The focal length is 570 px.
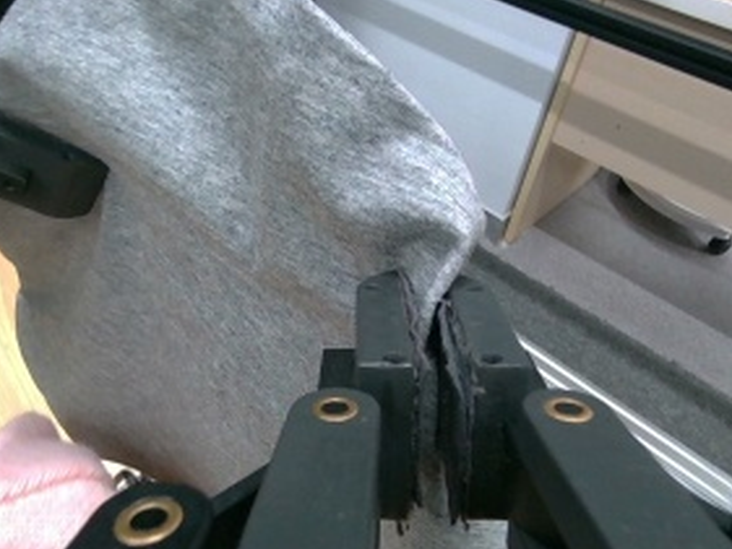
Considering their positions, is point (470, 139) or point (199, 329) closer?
point (199, 329)

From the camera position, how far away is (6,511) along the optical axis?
14.9cm

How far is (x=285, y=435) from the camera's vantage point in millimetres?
64

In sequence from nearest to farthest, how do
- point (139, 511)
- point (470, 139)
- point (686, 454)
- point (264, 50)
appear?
point (139, 511) < point (264, 50) < point (686, 454) < point (470, 139)

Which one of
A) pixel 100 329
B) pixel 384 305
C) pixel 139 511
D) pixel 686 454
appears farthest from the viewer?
pixel 686 454

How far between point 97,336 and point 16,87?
8.3 centimetres

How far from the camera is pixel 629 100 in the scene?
1197 mm

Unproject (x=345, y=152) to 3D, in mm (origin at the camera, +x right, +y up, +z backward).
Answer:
(-4, 23, -107)

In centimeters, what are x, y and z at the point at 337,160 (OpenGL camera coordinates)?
(-0.5, 2.2, -10.7)

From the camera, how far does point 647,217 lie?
1.727 meters

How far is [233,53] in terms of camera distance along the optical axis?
12.0 centimetres

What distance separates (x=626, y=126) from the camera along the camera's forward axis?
1222mm

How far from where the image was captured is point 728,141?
1.101m

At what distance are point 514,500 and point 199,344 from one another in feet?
0.384

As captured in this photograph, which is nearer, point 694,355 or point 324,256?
point 324,256

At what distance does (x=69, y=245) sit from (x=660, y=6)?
1.170 m

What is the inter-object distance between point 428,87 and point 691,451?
3.441 feet

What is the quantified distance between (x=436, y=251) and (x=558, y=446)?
0.046 meters

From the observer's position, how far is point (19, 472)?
15.7 centimetres

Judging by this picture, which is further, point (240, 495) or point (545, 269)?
point (545, 269)

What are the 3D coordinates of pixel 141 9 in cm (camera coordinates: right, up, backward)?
(-5.3, 6.3, -13.4)

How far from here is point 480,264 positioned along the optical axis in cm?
148.1

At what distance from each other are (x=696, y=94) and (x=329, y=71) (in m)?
1.234
